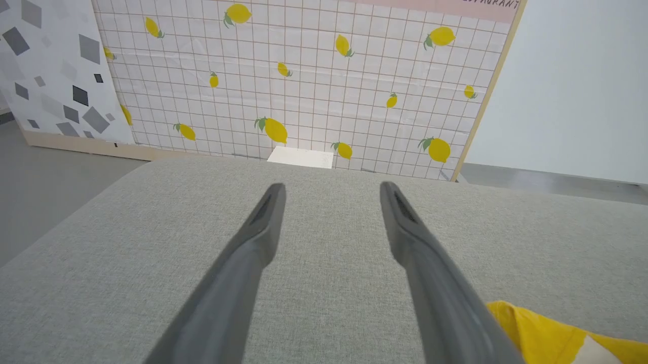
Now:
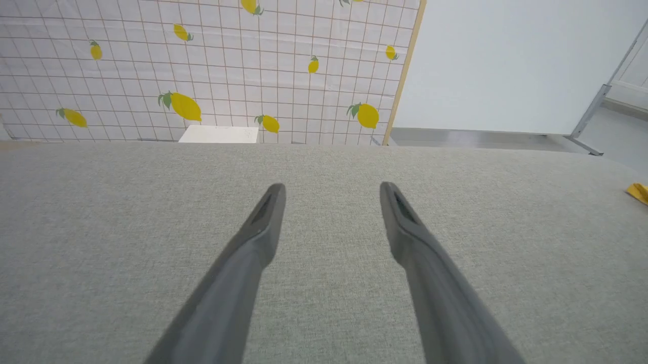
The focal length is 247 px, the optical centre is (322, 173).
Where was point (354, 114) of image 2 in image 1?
[425, 147]
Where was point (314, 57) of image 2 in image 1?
[393, 94]
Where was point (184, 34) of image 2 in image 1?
[285, 71]
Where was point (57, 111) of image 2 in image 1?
[175, 125]
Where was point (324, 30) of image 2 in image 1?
[406, 70]
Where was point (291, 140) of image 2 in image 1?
[361, 167]
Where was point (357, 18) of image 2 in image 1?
[438, 60]
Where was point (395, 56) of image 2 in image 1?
[473, 95]
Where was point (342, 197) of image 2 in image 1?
[441, 227]
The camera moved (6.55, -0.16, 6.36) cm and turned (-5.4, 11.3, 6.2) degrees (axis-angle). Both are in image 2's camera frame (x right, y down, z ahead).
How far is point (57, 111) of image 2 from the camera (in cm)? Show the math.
In image 1: (175, 125)
Lens distortion: too large to triangulate
Depth ≈ 73.5 cm
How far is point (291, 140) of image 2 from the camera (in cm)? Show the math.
In image 1: (361, 167)
Lens distortion: small
Corrected for the turn = (361, 167) rotated by (5.4, -11.3, -6.2) degrees = (310, 142)
Parallax in x = 310 − 291 = 19 px
Pixels from centre = 310 − 322 = -12 px
Depth = (focal length × move right − pixels from centre × move ahead) / parallax = (247 × 6.55 − (-12) × 6.36) / 19 = (1617.85 − (-76.32)) / 19 = 1694.17 / 19 = 89.2 cm
